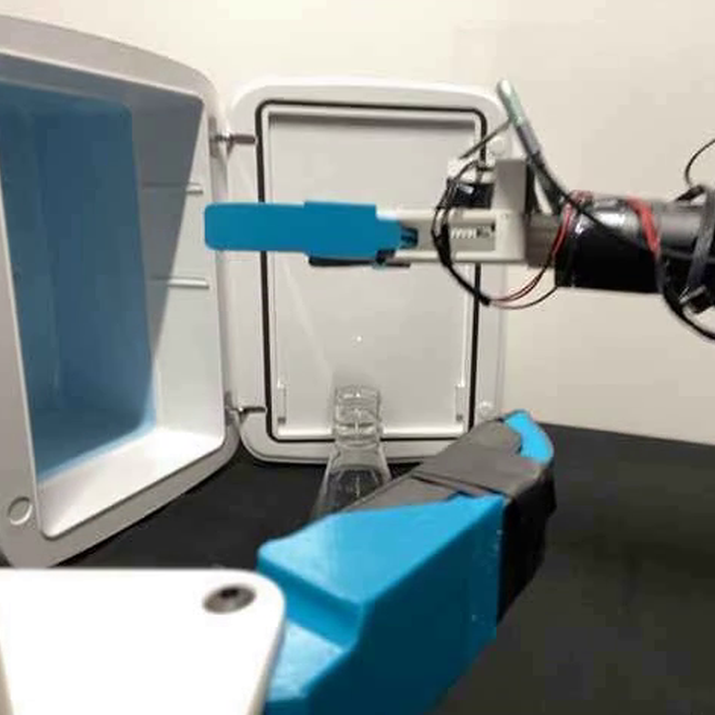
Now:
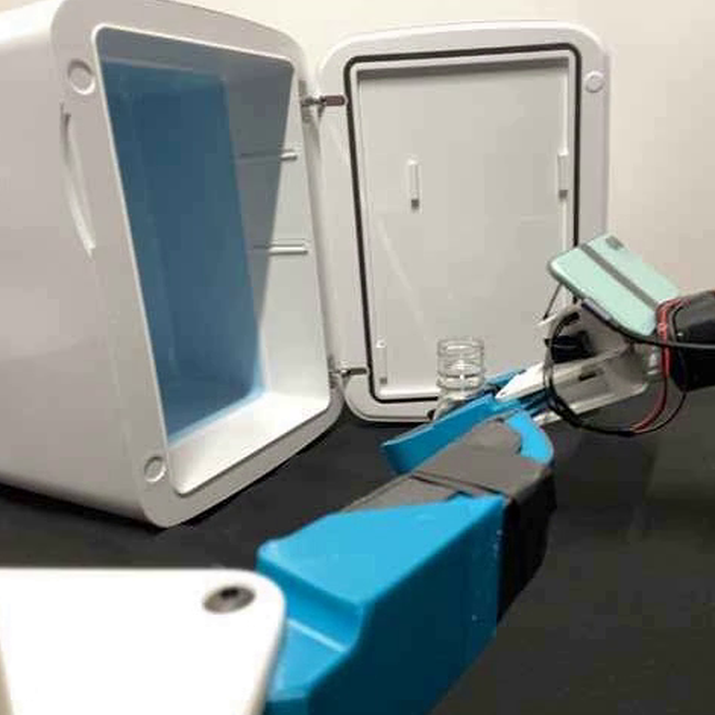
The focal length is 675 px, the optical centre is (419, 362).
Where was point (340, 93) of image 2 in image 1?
[251, 132]
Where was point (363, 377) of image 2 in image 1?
[261, 415]
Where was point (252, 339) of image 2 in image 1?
[145, 372]
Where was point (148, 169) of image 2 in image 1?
[42, 190]
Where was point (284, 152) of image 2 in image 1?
[190, 185]
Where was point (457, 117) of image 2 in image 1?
[367, 167]
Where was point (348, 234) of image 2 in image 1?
[252, 272]
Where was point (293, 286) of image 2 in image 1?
[193, 320]
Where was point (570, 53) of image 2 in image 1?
[476, 118]
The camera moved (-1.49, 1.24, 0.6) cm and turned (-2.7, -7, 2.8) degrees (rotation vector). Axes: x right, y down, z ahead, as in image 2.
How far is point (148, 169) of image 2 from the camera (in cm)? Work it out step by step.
Same point in image 1: (42, 190)
Lens distortion: too large to triangulate
Estimated depth ≈ 70.0 cm
